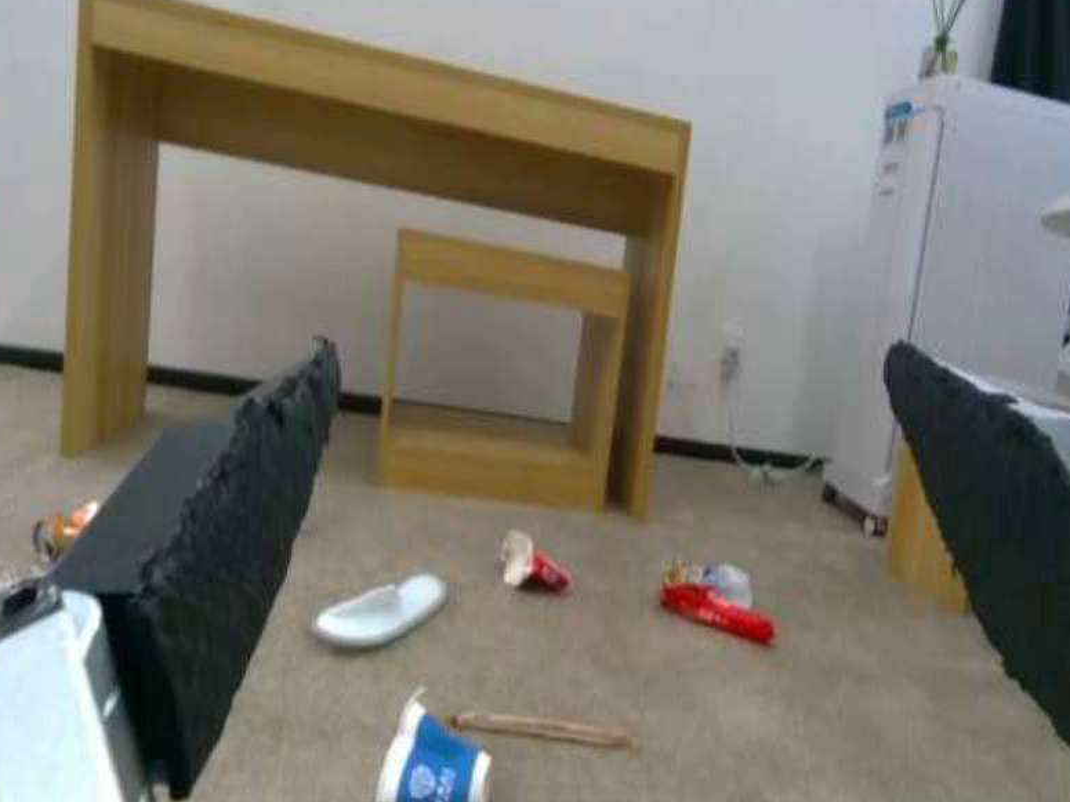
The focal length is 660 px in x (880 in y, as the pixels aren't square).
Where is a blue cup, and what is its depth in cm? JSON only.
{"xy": [434, 773], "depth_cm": 72.1}
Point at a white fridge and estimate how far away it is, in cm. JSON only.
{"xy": [963, 278], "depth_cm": 182.5}
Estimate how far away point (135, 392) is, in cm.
170.5
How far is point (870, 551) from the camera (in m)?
1.79
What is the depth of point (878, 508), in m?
1.90
